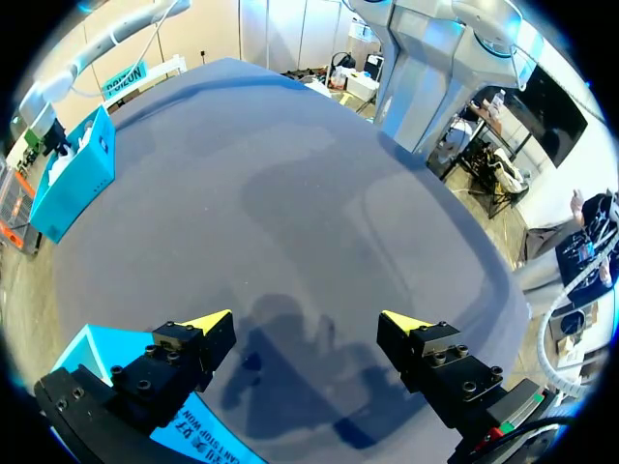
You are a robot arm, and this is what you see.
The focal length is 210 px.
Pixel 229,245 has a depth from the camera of 29 centimetres.
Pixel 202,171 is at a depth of 35 centimetres.
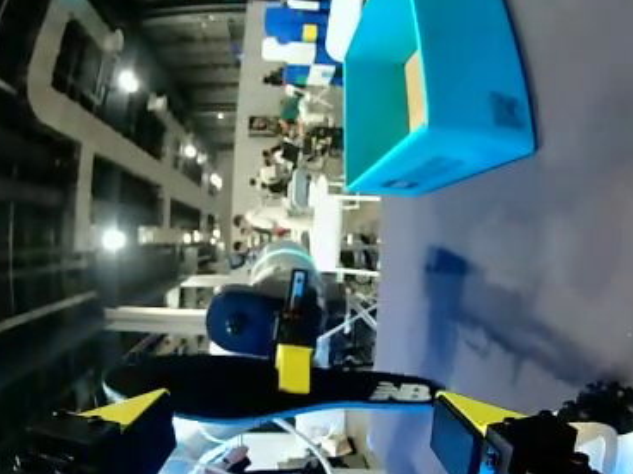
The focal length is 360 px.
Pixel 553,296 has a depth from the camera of 31 centimetres.
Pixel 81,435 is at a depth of 6 centimetres.
